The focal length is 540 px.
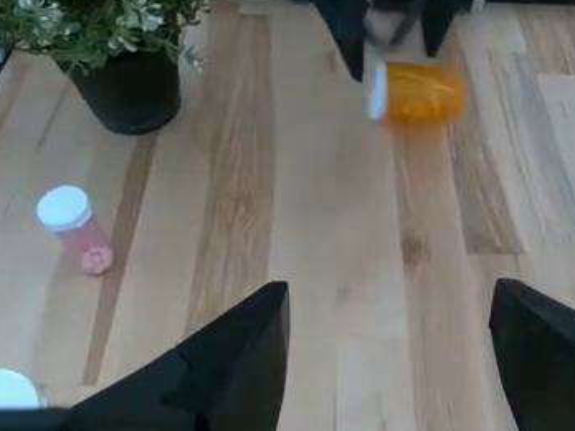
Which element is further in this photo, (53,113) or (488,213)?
(53,113)

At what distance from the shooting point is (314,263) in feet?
1.14

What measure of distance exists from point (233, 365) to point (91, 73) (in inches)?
13.03

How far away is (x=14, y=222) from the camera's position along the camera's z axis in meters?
0.38

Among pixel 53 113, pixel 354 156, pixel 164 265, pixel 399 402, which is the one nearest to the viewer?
pixel 399 402

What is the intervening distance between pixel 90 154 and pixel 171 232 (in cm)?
9.8

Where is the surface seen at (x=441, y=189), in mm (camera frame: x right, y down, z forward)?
(113, -19, 378)

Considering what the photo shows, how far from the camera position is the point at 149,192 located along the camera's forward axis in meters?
0.39

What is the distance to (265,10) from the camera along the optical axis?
1.664 ft

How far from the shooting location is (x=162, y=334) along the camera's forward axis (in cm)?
32.6

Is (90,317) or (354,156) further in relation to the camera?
(354,156)

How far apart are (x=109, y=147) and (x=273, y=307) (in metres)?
0.35

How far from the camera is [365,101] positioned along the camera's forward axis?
1.413 feet

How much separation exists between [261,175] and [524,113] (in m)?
0.22

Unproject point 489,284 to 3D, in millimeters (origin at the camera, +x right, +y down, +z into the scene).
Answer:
(131, 45, 333)

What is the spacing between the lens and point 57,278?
1.152 ft

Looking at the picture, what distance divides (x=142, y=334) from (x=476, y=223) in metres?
0.23

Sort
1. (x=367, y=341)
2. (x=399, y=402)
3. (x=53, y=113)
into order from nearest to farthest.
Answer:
(x=399, y=402), (x=367, y=341), (x=53, y=113)

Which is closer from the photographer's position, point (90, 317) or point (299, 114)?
point (90, 317)

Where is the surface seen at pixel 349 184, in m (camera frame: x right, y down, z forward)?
(0.046, -0.023, 0.385)

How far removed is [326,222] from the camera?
367mm

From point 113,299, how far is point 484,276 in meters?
0.23

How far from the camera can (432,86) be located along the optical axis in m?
0.39
